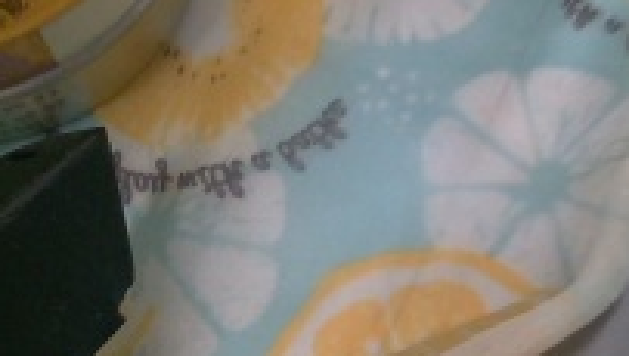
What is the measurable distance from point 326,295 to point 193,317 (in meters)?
0.02

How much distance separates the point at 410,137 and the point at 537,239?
2.6 cm

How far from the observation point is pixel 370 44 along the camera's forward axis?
4.50 inches

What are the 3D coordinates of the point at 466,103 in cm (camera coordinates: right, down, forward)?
(2.5, -1.2, 11.0)

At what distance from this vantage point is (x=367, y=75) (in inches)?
4.42

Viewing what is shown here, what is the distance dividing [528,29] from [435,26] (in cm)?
1.6

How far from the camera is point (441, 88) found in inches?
4.38

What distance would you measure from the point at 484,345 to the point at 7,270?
59 mm

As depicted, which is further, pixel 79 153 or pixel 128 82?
pixel 128 82

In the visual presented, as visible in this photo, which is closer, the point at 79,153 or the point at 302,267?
the point at 79,153

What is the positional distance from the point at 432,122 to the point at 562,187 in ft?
0.08

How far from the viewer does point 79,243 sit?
3.15 inches

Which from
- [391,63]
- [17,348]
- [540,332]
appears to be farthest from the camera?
[391,63]

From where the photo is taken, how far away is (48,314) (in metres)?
0.07

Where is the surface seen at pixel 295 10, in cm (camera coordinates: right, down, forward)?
(-0.3, -2.8, 11.7)

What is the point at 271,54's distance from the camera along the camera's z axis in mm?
114

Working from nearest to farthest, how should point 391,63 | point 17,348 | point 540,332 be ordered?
point 17,348
point 540,332
point 391,63

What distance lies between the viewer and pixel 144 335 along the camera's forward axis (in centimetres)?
10.0

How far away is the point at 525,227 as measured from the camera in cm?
10.1

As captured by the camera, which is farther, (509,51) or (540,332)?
(509,51)

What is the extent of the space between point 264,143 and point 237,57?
1.6cm

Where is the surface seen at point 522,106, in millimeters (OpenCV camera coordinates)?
(35, -12, 109)

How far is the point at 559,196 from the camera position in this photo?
102mm
